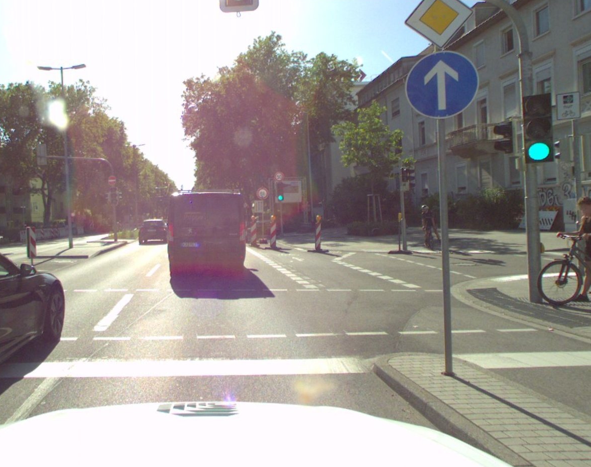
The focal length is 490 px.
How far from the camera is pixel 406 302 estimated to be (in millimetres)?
9192

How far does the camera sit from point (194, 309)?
26.6 ft

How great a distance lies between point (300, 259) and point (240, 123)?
109 feet

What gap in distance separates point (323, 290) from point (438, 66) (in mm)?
6346

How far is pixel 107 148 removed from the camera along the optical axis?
69430mm

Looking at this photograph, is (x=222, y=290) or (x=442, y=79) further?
(x=222, y=290)

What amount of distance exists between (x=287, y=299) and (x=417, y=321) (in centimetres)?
249

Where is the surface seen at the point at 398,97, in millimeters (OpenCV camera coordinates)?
(933, -1304, 4989)

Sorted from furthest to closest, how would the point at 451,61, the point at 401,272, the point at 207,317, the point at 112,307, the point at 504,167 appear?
the point at 504,167
the point at 401,272
the point at 112,307
the point at 207,317
the point at 451,61

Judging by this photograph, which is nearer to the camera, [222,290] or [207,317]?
[207,317]

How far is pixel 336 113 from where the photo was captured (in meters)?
50.4

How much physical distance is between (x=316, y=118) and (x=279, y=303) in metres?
43.0

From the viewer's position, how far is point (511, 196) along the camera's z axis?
2853 cm

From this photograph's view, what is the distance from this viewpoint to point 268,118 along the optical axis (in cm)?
5208

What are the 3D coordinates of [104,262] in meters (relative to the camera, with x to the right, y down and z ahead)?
(-6.83, 1.04, 16.28)

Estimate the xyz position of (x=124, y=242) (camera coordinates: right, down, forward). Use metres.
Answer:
(-10.09, 0.53, 27.11)

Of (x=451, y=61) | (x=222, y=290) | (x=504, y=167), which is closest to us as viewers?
(x=451, y=61)

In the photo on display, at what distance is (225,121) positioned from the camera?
49.6 m

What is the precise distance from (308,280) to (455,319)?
4.59 m

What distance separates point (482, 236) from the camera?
969 inches

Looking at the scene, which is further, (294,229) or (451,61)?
(294,229)

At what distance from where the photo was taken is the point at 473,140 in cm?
3282

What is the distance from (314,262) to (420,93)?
463 inches
